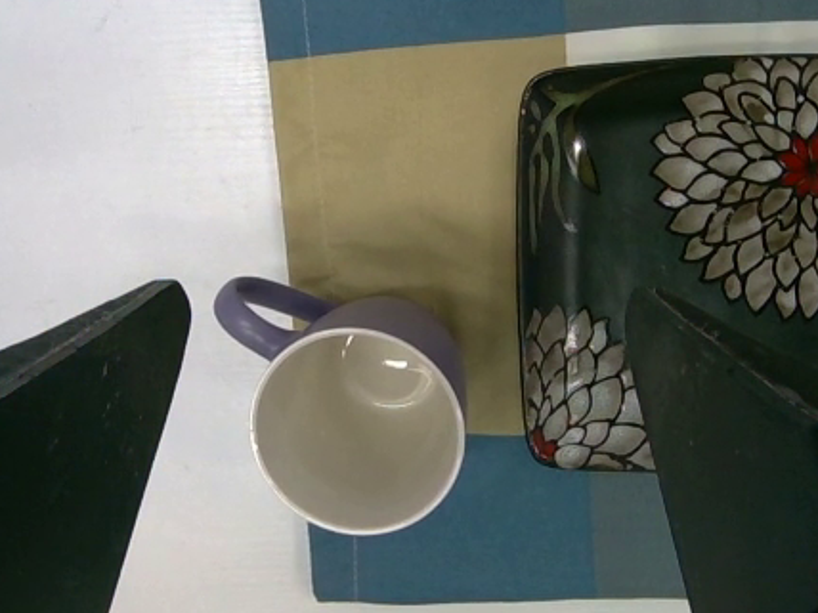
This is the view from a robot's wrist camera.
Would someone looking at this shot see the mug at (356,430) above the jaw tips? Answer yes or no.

no

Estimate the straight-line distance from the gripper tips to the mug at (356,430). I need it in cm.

21.5

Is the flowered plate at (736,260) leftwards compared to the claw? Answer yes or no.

no

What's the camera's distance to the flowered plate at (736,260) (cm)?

35.1

